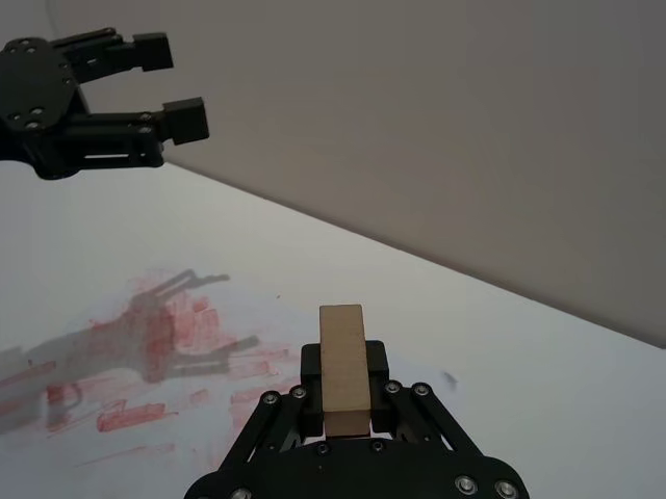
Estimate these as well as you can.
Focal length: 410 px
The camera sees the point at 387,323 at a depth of 14 inches.
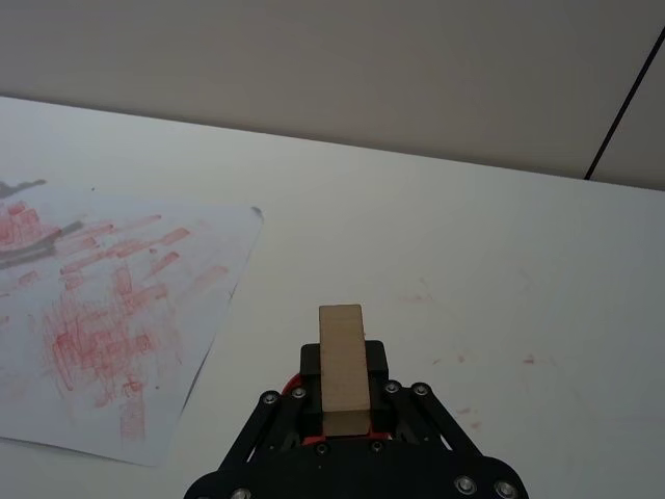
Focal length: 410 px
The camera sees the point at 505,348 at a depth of 10 inches.
